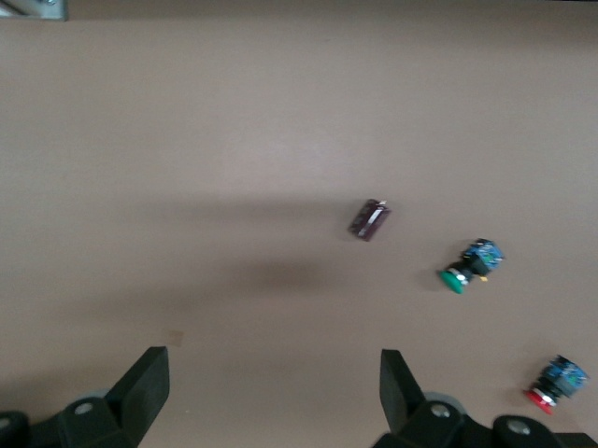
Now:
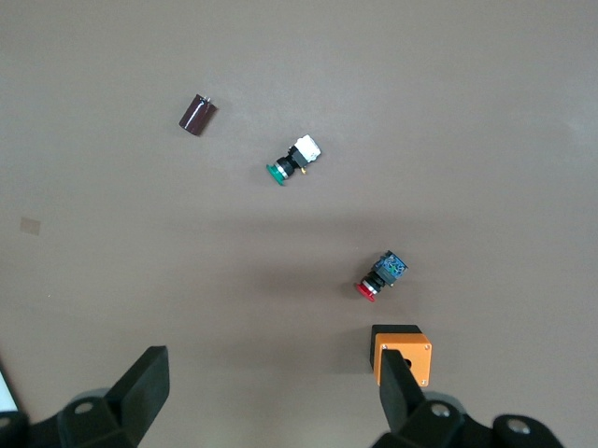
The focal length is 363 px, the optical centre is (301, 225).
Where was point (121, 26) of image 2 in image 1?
[291, 126]
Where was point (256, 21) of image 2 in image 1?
[435, 121]
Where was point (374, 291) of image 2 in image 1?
[549, 400]
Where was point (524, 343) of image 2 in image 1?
out of view
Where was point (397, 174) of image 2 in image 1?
[572, 276]
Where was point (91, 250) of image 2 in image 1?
[238, 362]
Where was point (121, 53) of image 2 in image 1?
[288, 154]
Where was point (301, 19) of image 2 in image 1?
[482, 119]
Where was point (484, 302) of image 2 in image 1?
out of view
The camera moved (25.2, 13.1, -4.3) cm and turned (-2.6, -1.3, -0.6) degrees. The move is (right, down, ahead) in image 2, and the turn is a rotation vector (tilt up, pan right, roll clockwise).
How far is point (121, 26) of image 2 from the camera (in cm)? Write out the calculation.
In image 1: (291, 126)
Lens distortion: small
With the camera's turn undone = (291, 126) rotated by (2.6, 1.3, 0.6) degrees = (300, 108)
Shift in x = 300 - 121 = 179 px
Pixels from centre = 300 - 301 = -1 px
Depth = (focal length * move right - pixels from centre * move ahead) / shift = (363 * 25.2 - (-1) * (-4.3)) / 179 = (9147.6 - 4.3) / 179 = 9143.3 / 179 = 51.1 cm
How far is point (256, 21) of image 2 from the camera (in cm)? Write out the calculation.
In image 1: (435, 121)
Lens distortion: small
With the camera's turn undone = (435, 121) rotated by (2.6, 1.3, 0.6) degrees = (448, 103)
Shift in x = 448 - 256 = 192 px
Pixels from centre = 448 - 301 = 147 px
Depth = (focal length * move right - pixels from centre * move ahead) / shift = (363 * 25.2 - 147 * (-4.3)) / 192 = (9147.6 - (-632.1)) / 192 = 9779.7 / 192 = 50.9 cm
